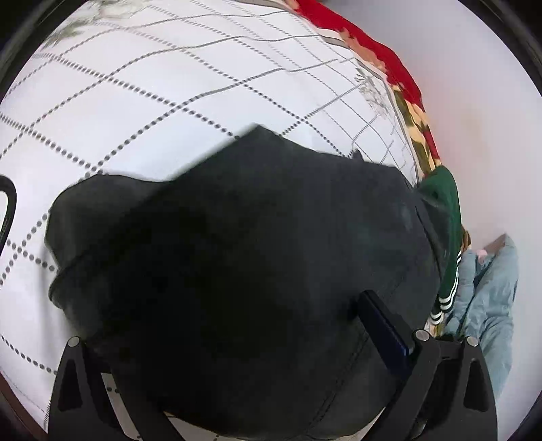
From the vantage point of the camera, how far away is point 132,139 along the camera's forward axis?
9.5cm

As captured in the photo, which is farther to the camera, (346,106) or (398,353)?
(346,106)

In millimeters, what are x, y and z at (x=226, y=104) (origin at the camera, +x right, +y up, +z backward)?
(-36, 93, -133)

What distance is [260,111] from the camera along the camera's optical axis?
0.494 ft

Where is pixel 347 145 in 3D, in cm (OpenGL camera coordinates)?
(8.3, 9.6, -21.3)

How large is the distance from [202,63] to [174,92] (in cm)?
4.1

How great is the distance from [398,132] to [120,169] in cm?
49.4

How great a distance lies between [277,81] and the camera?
0.537 feet

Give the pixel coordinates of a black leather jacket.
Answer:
(244,258)

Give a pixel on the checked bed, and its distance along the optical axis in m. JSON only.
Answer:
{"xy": [169, 85], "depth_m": 0.108}

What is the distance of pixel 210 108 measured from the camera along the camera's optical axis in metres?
0.13

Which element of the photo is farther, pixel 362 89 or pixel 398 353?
pixel 362 89

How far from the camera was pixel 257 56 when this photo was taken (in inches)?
6.02

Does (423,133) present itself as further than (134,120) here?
Yes

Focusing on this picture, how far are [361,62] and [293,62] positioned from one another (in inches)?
11.61

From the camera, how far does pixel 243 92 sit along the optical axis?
0.14m

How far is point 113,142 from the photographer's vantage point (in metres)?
0.09

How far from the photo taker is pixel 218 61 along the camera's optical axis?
130 mm

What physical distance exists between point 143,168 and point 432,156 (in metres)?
0.92
